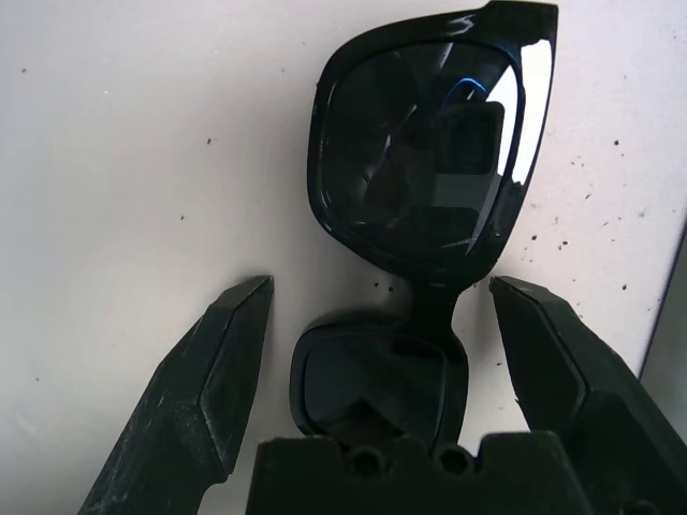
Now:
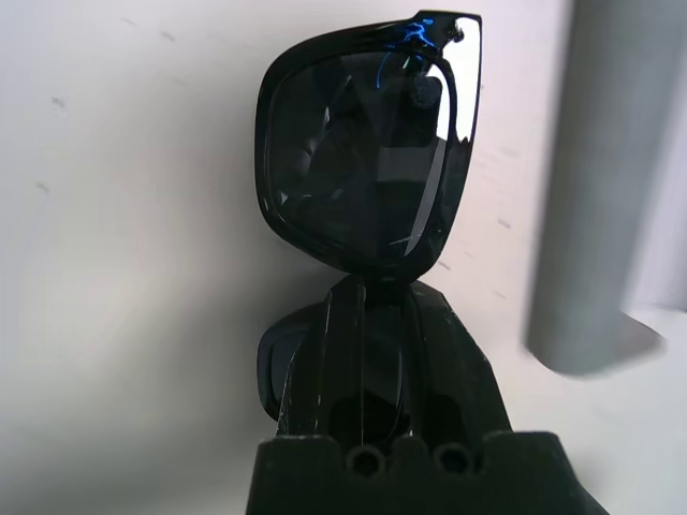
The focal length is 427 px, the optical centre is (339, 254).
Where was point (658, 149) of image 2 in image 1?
out of view
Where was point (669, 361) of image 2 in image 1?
out of view
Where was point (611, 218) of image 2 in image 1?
out of view
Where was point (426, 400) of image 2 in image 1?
on the gripper
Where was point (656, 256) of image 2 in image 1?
out of view
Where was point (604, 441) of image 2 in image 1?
out of view
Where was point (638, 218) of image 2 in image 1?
out of view
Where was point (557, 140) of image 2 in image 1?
out of view
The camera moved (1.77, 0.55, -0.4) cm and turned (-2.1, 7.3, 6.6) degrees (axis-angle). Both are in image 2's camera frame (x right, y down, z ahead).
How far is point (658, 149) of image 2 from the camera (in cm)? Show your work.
Same point in image 1: out of view, so can't triangulate
Depth by eye ~ 12.2 cm
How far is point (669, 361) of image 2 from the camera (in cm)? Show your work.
Same point in image 1: out of view, so can't triangulate
Depth by eye ~ 21.7 cm
